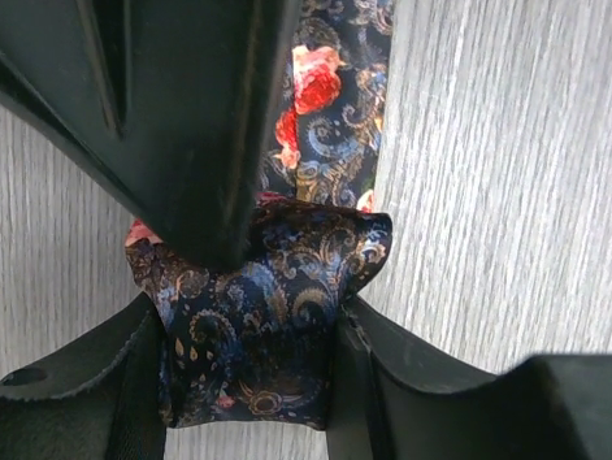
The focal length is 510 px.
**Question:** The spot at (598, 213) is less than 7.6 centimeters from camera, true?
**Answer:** No

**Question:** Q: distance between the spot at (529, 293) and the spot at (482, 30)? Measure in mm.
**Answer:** Close to 81 millimeters.

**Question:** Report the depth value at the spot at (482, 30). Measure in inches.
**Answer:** I'd estimate 5.7 inches.

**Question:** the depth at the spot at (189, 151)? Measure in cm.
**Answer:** Looks like 7.9 centimeters.

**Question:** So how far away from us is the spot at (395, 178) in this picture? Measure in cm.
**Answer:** 15.3 centimeters.

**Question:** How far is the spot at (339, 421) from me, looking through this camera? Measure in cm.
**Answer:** 9.8 centimeters, roughly.

